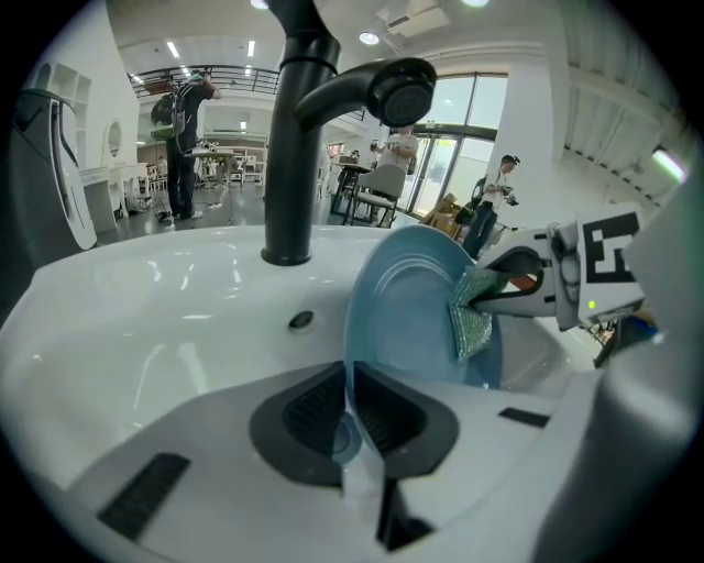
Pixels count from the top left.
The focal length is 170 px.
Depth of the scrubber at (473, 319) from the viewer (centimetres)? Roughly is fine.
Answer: 17 cm
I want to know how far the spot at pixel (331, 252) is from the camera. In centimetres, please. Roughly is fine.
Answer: 17 cm
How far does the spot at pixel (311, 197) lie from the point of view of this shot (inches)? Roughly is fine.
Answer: 5 in
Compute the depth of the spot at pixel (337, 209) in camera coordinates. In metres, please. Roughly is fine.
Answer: 2.46 m
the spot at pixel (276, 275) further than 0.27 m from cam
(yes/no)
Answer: no
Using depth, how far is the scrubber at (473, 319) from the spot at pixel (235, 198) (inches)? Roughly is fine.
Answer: 131 in
